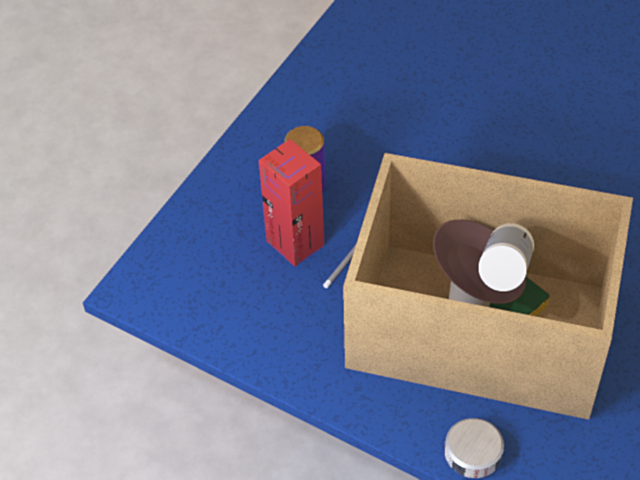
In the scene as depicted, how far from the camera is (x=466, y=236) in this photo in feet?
6.608

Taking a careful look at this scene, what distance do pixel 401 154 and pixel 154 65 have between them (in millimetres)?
1200

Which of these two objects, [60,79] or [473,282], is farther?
[60,79]

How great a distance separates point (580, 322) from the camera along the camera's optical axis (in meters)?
2.052

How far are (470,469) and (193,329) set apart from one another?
50.2 centimetres

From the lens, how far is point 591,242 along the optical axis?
2.011m

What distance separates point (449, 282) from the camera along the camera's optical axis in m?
2.107

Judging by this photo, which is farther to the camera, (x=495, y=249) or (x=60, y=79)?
(x=60, y=79)

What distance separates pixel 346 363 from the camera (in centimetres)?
200.4

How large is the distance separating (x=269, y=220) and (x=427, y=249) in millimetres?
266

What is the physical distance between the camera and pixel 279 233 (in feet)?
6.916

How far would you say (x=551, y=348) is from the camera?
1.828 metres

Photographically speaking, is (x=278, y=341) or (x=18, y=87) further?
(x=18, y=87)

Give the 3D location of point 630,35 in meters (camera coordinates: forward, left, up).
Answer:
(2.449, -0.590, 0.388)

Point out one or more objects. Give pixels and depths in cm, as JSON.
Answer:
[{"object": "box", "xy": [292, 202], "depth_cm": 200.7}, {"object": "plate", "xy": [463, 259], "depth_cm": 198.6}]

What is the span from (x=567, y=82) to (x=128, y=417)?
1.117 m

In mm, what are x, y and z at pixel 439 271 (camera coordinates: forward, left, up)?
(2121, -196, -52)

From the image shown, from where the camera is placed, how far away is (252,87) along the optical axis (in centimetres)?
324.0
